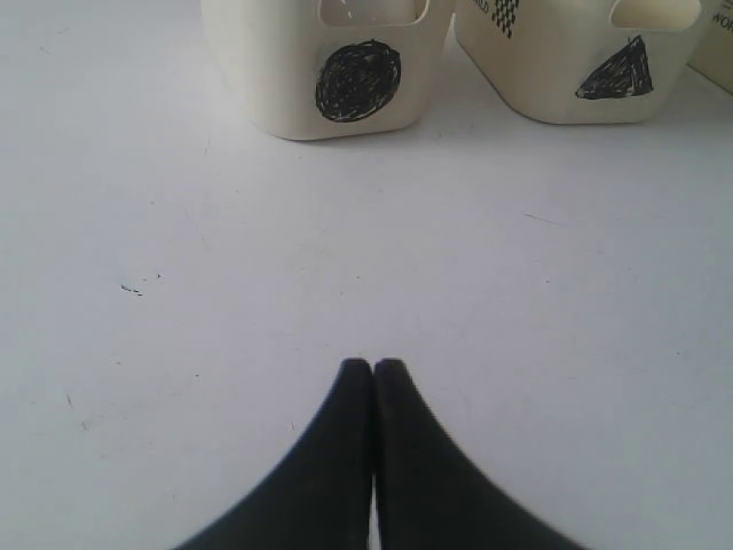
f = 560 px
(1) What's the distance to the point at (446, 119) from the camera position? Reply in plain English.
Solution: The distance from the camera to the point at (446, 119) is 543 millimeters.
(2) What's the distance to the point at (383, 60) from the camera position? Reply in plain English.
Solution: The distance from the camera to the point at (383, 60) is 455 millimeters.
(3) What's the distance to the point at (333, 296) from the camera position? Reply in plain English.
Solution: The distance from the camera to the point at (333, 296) is 348 millimeters.
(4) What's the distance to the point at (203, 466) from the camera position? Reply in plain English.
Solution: The distance from the camera to the point at (203, 466) is 252 millimeters.
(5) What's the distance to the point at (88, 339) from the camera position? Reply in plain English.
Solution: The distance from the camera to the point at (88, 339) is 300 millimeters.
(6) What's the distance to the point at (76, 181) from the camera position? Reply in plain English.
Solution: The distance from the camera to the point at (76, 181) is 403 millimeters.
